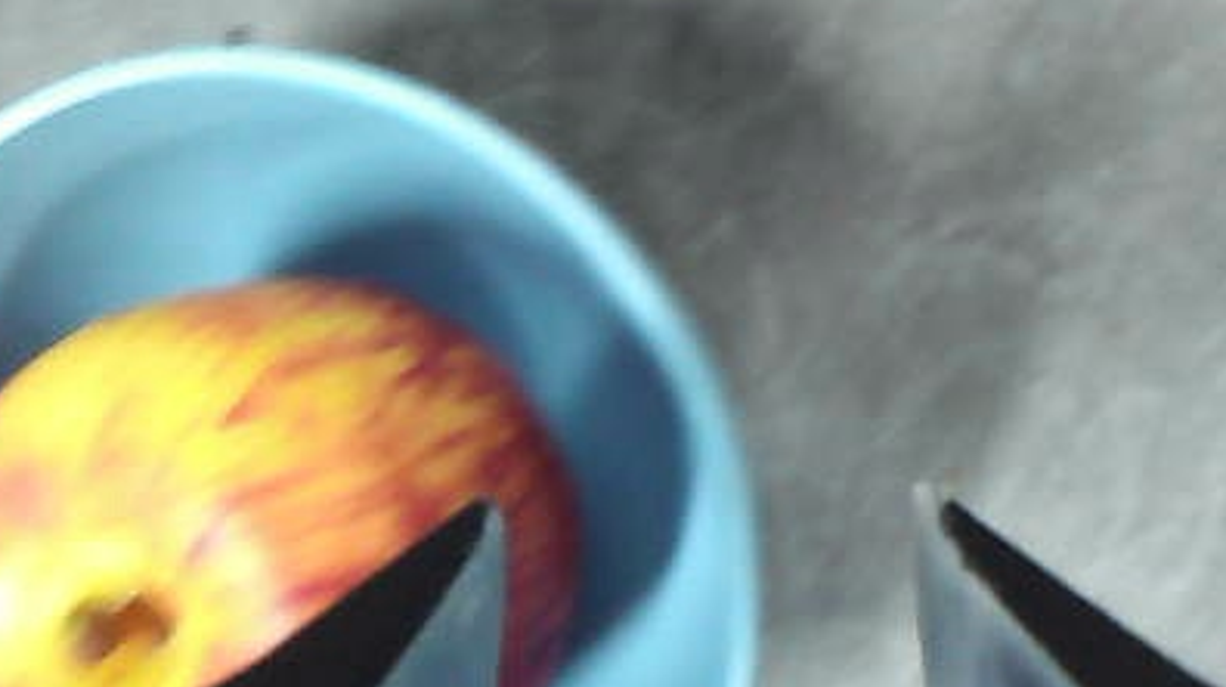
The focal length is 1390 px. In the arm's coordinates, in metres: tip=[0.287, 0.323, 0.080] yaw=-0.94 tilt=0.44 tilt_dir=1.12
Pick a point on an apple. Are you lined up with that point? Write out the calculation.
Apple: at (212, 456)
Where the gripper would land: (750, 509)
Error right in the image ≈ -0.054 m
Error up in the image ≈ 0.005 m
Image right, in the arm's axes = (cos(yaw), sin(yaw)) = (cos(-0.94), sin(-0.94)) = (0.590, -0.808)
Image up, in the arm's axes = (-sin(yaw), cos(yaw)) = (0.808, 0.590)
Move = error right × image right + error up × image up = -0.054 × (0.590, -0.808) + 0.005 × (0.808, 0.590) = (-0.028, 0.047) m
Goal = tip + move = (0.287, 0.323) + (-0.028, 0.047) = (0.259, 0.370) m
Length of the move = √((-0.028)² + 0.047²) = 0.055 m
Lined up (within 0.02 m)? 0.055 ≥ 0.02, so no
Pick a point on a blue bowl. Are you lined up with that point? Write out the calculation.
Blue bowl: at (171, 174)
Where the gripper would land: (750, 509)
Error right in the image ≈ -0.079 m
Error up in the image ≈ 0.036 m
Image right, in the arm's axes = (cos(yaw), sin(yaw)) = (cos(-0.94), sin(-0.94)) = (0.590, -0.808)
Image up, in the arm's axes = (-sin(yaw), cos(yaw)) = (0.808, 0.590)
Move = error right × image right + error up × image up = -0.079 × (0.590, -0.808) + 0.036 × (0.808, 0.590) = (-0.018, 0.085) m
Goal = tip + move = (0.287, 0.323) + (-0.018, 0.085) = (0.269, 0.408) m
Length of the move = √((-0.018)² + 0.085²) = 0.087 m
Lined up (within 0.02 m)? 0.087 ≥ 0.02, so no
